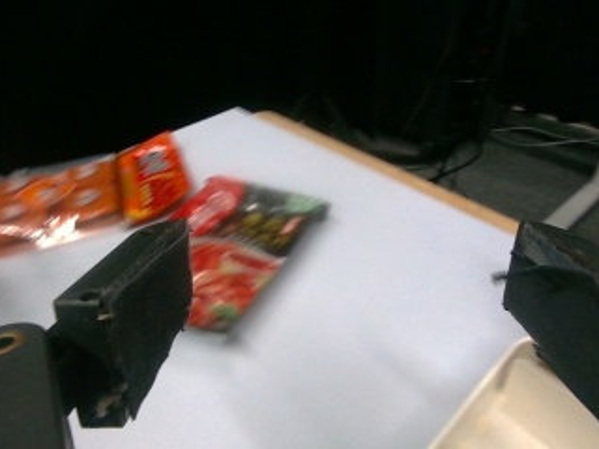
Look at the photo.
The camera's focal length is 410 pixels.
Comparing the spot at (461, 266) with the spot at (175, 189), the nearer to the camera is the spot at (461, 266).
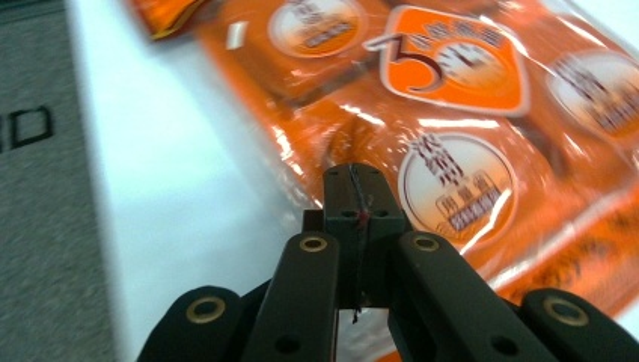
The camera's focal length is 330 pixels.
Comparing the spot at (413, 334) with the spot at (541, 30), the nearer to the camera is the spot at (413, 334).
